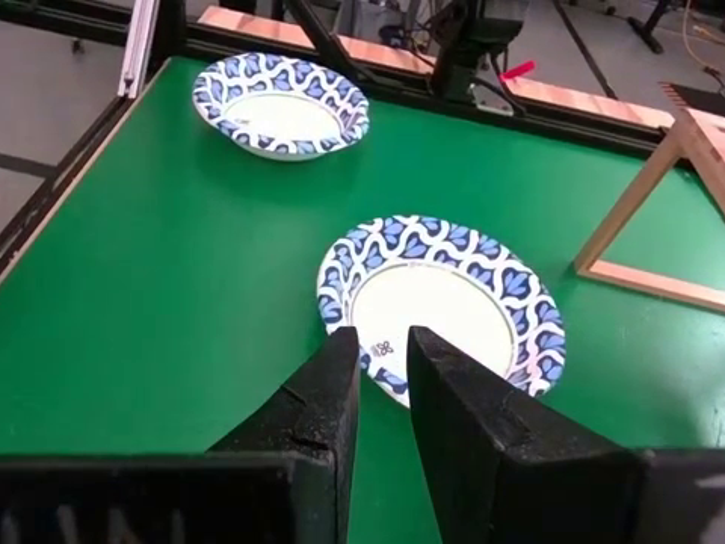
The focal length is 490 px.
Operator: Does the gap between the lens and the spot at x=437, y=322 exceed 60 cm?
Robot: No.
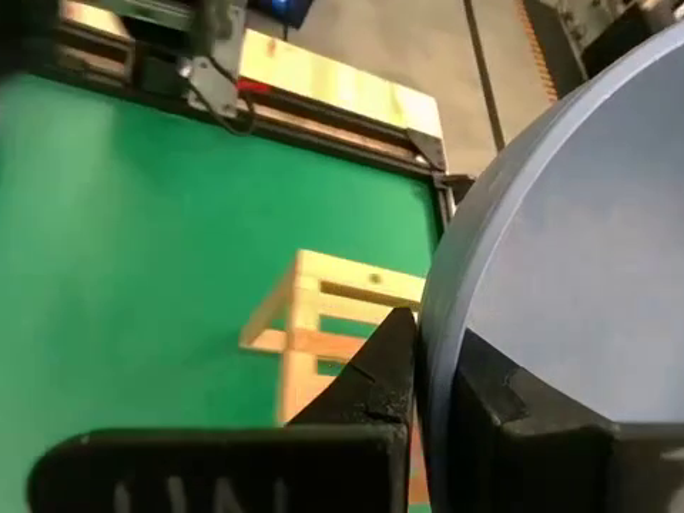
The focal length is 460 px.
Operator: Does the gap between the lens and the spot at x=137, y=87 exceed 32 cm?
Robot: Yes.
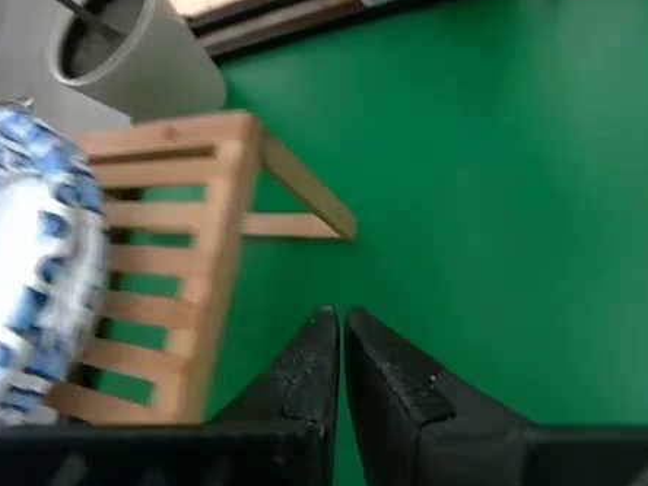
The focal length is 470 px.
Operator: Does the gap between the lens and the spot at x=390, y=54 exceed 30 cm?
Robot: Yes.
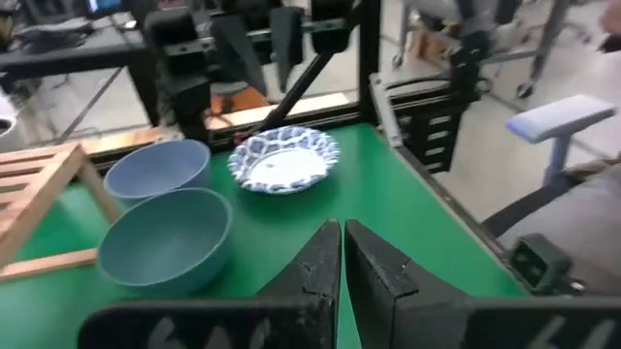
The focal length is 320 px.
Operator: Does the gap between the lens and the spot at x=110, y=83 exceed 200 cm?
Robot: Yes.
